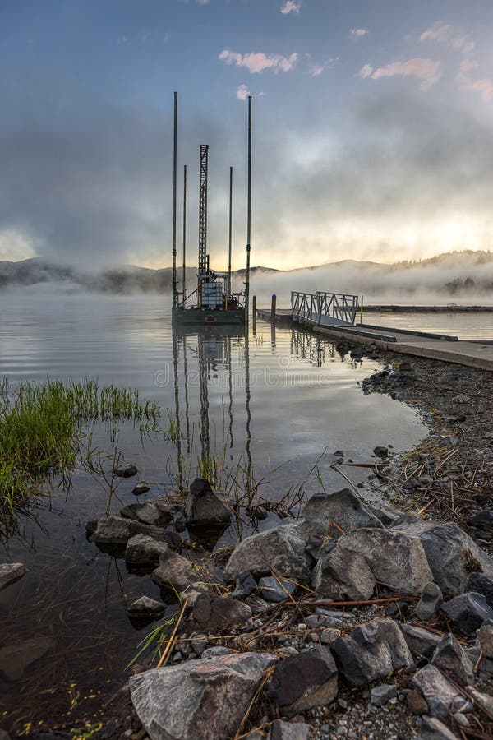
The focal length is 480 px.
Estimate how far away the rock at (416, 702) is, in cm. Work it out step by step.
Opposite edges: (415, 690), (415, 714)
Real size ~ 10.4 cm
Size in the image = 714 - 690 = 24 px
Depth = focal length * real size / size in the image = 480 * 10.4 / 24 = 208.0 cm
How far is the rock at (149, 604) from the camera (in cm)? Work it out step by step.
Opposite edges: (127, 608), (165, 608)
Real size ~ 26.1 cm
Size in the image = 165 - 127 = 38 px
Depth = focal length * real size / size in the image = 480 * 26.1 / 38 = 329.7 cm
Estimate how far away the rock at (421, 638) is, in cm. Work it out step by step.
Opposite edges: (400, 625), (439, 642)
Real size ~ 21.4 cm
Size in the image = sqrt((439 - 400)**2 + (642 - 625)**2) = 43 px
Depth = focal length * real size / size in the image = 480 * 21.4 / 43 = 238.9 cm
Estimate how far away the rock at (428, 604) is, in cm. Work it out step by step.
Opposite edges: (436, 584), (422, 621)
Real size ~ 22.1 cm
Size in the image = sqrt((436 - 422)**2 + (621 - 584)**2) = 40 px
Depth = focal length * real size / size in the image = 480 * 22.1 / 40 = 265.2 cm
